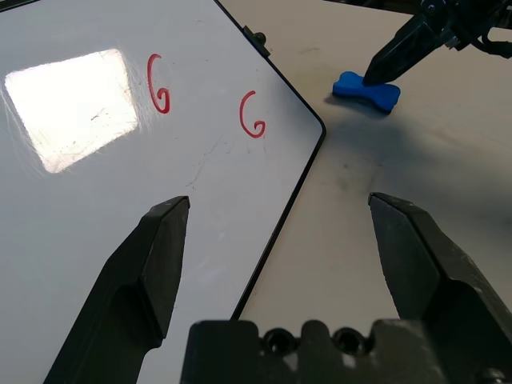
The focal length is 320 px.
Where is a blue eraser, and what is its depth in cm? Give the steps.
Position in the image: (385, 95)
Edge pixels: (338, 81), (397, 101)
Apparent size = sqrt((397 - 338)^2 + (101 - 81)^2) = 62 px
Actual size ≈ 6.9 cm
Depth = focal length * actual size / apparent size = 320 * 6.9 / 62 = 35.6 cm
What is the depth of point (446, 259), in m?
0.08
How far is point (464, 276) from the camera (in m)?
0.07
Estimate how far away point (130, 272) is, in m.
0.08
